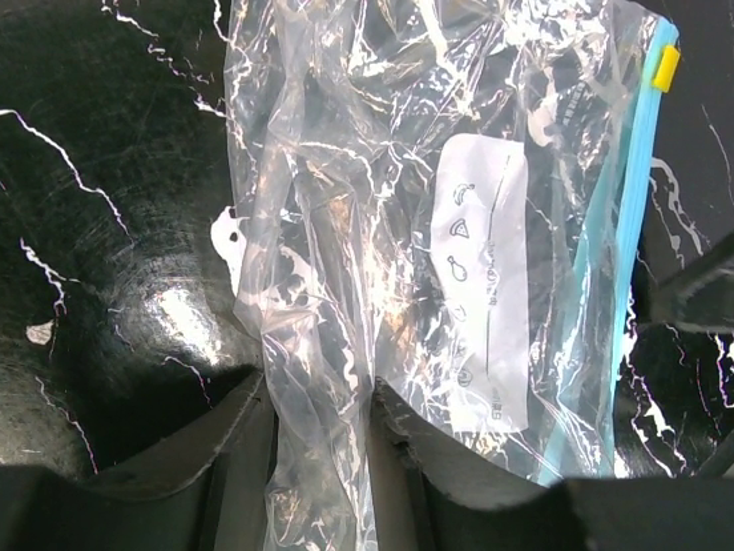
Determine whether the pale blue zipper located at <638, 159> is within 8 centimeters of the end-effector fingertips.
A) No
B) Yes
A) No
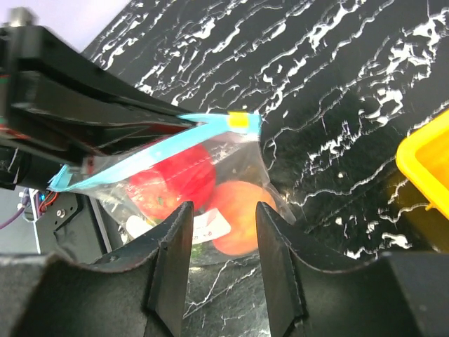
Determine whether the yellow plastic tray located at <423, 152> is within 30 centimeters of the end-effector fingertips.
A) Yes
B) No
A) Yes
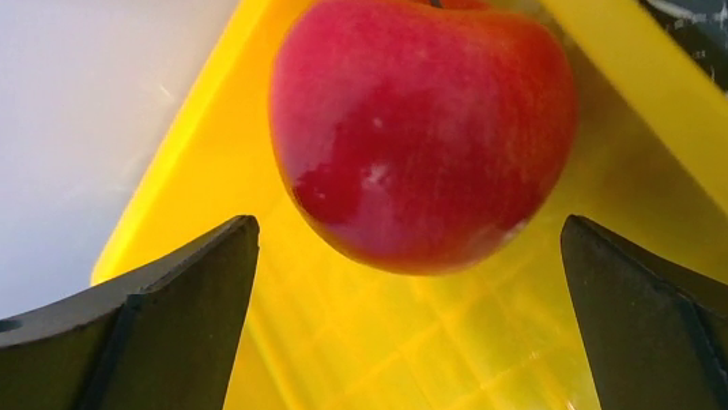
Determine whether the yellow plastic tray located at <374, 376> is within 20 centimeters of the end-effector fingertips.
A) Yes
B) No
A) Yes
